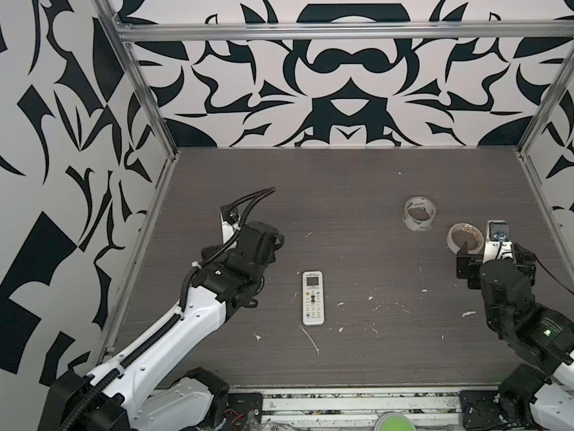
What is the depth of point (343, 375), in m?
0.805
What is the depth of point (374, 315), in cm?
89.0
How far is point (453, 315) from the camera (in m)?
0.885
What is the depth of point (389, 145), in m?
1.265
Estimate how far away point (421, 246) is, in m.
1.011
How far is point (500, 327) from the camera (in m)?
0.610
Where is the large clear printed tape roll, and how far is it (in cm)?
(413, 224), 100.8 cm
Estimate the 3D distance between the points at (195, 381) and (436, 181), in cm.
87.5
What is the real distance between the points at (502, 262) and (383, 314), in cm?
38.4
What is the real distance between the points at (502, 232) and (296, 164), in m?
0.751
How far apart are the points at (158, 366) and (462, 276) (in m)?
0.556
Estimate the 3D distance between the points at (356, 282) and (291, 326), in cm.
18.8
